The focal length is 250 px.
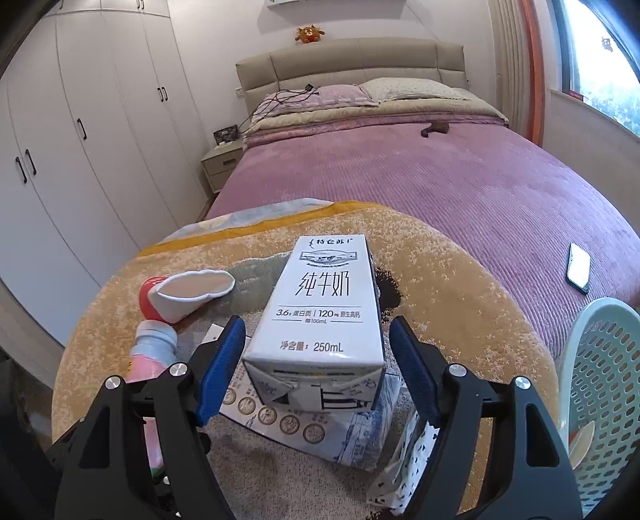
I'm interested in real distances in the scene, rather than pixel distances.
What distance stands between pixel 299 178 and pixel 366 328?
81.3cm

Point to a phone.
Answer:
(579,269)

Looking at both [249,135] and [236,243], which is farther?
[249,135]

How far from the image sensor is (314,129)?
1220 millimetres

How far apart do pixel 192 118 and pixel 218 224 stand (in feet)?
6.755

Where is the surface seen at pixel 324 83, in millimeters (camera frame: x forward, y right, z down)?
(1485, 34, -1312)

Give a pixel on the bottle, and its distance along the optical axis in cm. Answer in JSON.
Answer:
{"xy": [154, 348], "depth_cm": 15.1}

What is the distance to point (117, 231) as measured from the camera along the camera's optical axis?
3.112ft

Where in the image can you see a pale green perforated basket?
[600, 384]

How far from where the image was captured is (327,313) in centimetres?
10.5

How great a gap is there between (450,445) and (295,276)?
4.40 inches

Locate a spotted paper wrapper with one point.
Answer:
(408,468)

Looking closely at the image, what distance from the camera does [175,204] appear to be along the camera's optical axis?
1505mm

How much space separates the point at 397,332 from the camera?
10.1 centimetres

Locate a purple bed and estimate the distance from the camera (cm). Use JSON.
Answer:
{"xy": [440, 180], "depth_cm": 67.8}

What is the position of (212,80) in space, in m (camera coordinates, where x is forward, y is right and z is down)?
(1.574, -0.937, -1.566)

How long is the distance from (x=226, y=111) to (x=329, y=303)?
2.312 m

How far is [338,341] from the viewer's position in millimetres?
90

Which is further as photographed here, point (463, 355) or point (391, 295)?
point (391, 295)

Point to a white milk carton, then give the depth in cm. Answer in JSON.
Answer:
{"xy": [320, 312], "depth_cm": 10.6}

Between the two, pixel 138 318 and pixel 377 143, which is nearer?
pixel 138 318

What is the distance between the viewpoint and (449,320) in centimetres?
16.2

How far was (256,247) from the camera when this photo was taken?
0.262m
